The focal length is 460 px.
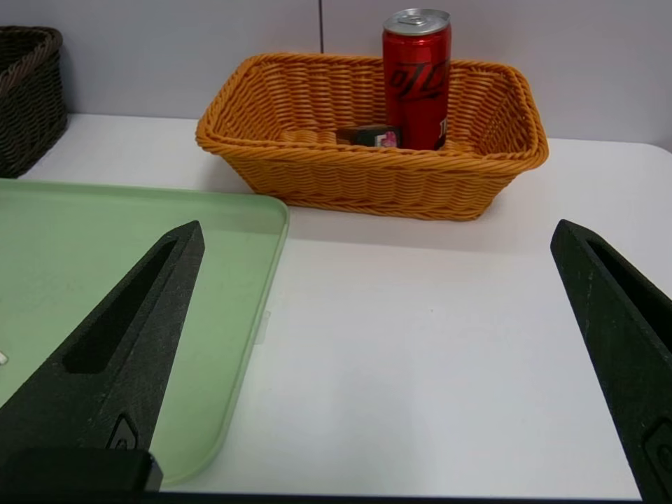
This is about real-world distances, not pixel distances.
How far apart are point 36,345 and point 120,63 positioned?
0.365m

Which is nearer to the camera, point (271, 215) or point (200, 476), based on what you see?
point (200, 476)

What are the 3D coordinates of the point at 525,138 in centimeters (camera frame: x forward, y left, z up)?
(38.7, -16.1, 9.7)

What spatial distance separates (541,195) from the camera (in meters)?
0.460

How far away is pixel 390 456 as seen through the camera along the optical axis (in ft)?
0.889

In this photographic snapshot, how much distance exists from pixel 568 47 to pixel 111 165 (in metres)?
0.507

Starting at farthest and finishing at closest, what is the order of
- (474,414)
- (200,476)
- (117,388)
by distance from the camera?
(474,414)
(200,476)
(117,388)

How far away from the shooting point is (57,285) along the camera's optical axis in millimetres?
376

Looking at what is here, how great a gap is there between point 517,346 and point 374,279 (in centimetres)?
12.1

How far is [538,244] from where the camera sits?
40.8cm

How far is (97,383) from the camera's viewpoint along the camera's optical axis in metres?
0.071

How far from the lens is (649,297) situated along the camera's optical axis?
0.094m

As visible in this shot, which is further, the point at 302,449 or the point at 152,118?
the point at 152,118

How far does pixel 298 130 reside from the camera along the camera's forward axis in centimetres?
53.3

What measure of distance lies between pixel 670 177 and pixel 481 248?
25.2 centimetres

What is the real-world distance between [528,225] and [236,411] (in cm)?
30.8

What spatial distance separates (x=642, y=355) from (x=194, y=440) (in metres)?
0.261

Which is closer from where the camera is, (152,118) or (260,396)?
(260,396)

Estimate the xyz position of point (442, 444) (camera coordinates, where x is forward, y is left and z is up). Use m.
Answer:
(0.275, -0.065, -0.117)

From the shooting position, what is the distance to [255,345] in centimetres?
33.2

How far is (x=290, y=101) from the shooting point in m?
0.520

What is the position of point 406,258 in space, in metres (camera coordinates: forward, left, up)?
(0.396, -0.061, -0.006)

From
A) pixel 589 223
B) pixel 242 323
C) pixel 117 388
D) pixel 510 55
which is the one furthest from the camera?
pixel 510 55
